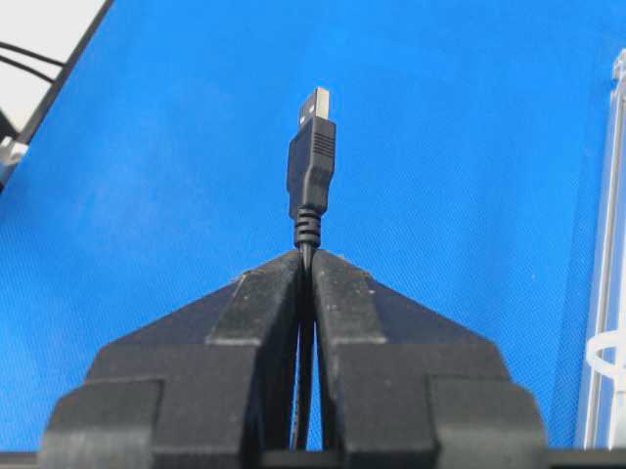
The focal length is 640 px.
> what is distance between the spot at pixel (411,343) and the USB plug at (313,157)
9.0cm
> Camera distance of the spot at pixel (336,230)?
27.1cm
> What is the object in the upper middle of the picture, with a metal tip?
A black USB plug
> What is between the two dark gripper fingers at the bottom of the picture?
A black cable is between the two gripper fingers.
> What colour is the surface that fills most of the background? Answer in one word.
Blue
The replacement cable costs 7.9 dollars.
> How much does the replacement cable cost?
The replacement cable costs 7.9 dollars.
